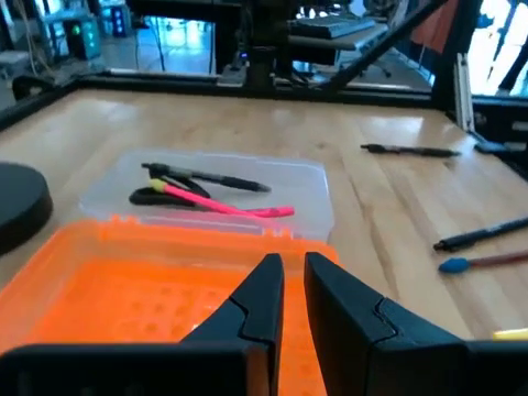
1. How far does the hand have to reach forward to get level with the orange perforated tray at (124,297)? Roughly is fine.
13 centimetres.
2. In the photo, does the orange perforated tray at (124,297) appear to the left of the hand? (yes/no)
Yes.
